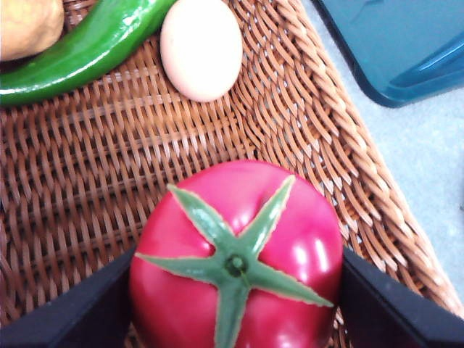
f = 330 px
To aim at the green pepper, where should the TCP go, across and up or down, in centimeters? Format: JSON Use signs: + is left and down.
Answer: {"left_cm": 8.0, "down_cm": -7.1}
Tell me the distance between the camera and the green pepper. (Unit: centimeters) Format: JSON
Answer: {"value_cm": 16.7}
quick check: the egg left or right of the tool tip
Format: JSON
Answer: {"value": "left"}
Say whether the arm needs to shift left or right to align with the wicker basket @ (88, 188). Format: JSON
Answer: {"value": "left"}
